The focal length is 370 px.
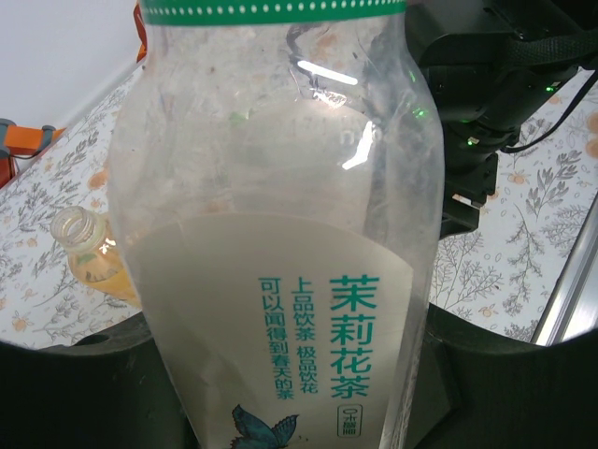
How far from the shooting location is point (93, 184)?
53.8cm

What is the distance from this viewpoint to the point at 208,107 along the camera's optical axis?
0.181ft

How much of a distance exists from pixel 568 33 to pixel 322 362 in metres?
0.23

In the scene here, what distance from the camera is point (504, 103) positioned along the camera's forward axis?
0.766ft

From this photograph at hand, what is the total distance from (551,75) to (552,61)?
1.6 centimetres

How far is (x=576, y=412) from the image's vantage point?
0.04m

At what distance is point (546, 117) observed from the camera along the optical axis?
46.6cm

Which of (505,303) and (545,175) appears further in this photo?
(545,175)

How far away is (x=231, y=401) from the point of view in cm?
7.7

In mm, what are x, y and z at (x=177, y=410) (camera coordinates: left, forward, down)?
(26, 80, 41)

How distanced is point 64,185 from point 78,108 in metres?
0.17

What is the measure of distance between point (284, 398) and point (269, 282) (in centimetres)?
3.1

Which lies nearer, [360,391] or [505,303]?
[360,391]

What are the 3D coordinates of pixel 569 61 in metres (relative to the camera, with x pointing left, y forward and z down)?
(-0.152, 0.201, -0.091)

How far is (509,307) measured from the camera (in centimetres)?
37.1

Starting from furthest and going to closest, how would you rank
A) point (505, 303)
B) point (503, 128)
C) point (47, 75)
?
1. point (47, 75)
2. point (505, 303)
3. point (503, 128)

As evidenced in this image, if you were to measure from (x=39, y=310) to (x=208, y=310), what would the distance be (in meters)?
0.51

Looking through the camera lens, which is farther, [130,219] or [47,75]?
[47,75]

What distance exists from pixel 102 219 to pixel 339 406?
240 mm

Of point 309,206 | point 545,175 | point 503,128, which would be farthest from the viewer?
point 545,175

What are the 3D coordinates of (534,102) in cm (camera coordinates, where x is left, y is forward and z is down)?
(-15.3, 23.2, -7.8)

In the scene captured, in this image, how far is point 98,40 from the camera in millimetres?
613

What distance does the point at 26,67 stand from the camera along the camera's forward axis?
0.55 meters
